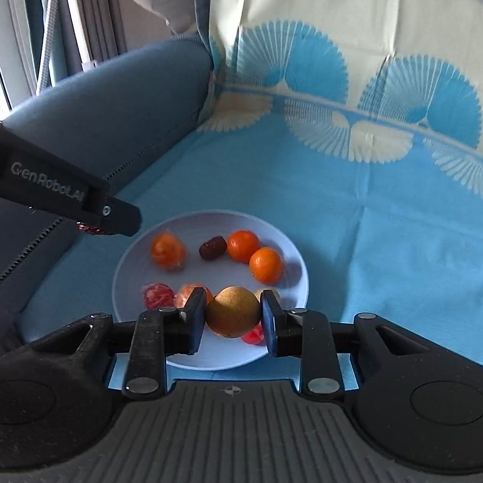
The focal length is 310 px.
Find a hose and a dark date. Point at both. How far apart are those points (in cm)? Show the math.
Hose: at (48, 26), depth ≈ 53.1 cm
Dark date: at (212, 248), depth ≈ 33.6 cm
Difference across the image ≈ 66.4 cm
Depth difference = 53.1 - 33.6 = 19.5 cm
Total distance = sqrt(difference across the image^2 + depth difference^2) = sqrt(66.4^2 + 19.5^2) = 69.2 cm
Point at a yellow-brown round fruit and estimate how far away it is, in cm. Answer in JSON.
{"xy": [232, 312], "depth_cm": 12.1}
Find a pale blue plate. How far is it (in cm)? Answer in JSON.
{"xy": [138, 260], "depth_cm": 32.2}
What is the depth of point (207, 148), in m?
0.513
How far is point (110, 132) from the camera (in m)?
0.400
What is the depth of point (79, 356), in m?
0.065
